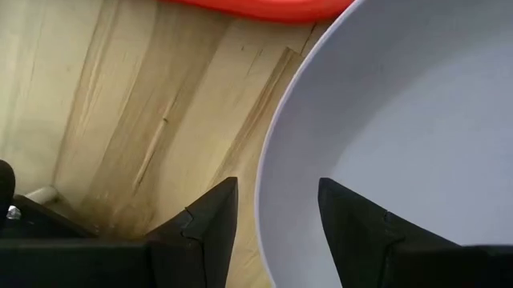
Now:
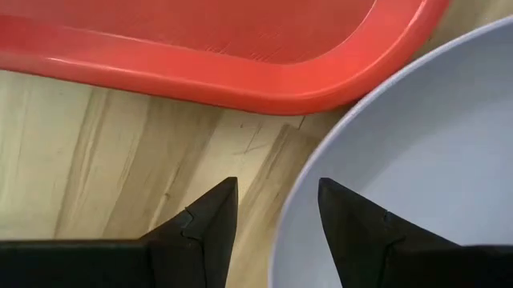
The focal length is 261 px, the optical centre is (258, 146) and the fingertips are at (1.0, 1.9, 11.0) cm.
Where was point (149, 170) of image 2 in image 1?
[150, 92]
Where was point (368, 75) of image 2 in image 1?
out of view
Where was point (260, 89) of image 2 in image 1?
out of view
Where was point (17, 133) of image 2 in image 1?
[33, 44]
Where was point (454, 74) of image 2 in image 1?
out of view
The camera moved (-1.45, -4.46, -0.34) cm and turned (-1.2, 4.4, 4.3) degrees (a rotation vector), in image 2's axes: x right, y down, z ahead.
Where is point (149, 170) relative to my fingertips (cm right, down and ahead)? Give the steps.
Same point in image 1: (150, 92)
Lens distortion: small
With the camera's turn undone = (150, 92) rotated by (1.2, -4.4, -4.3) degrees = (121, 94)
Shift in y = 94 - 170 = -76 px
Pixels from centre = 94 - 146 = -52 px
Depth = (focal length × move down - pixels from centre × move ahead) / shift = (261 × (-4.46) - (-52) × (-0.34)) / (-76) = (-1164.06 - 17.68) / (-76) = -1181.74 / (-76) = 15.5 cm
Right of the camera = (x - centre x) × depth / focal length = (149 - 258) × 15.5 / 261 = -6.5 cm
Down from the camera = (y - centre y) × depth / focal length = (170 - 146) × 15.5 / 261 = 1.4 cm
From the fingertips = (right, down, depth) - fingertips = (-6.5, 1.4, 15.5) - (1.0, 1.9, 11.0) = (-7.5, -0.5, 4.5) cm
Between the fingers? no
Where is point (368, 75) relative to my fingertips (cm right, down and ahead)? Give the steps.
Same point in image 1: out of view, so can't triangulate
Depth ≈ 11.6 cm
Right of the camera = (x - centre x) × depth / focal length = (368 - 258) × 11.6 / 261 = 4.9 cm
Down from the camera = (y - centre y) × depth / focal length = (75 - 146) × 11.6 / 261 = -3.2 cm
From the fingertips = (right, down, depth) - fingertips = (4.9, -3.2, 11.6) - (1.0, 1.9, 11.0) = (3.9, -5.1, 0.6) cm
Between the fingers? no
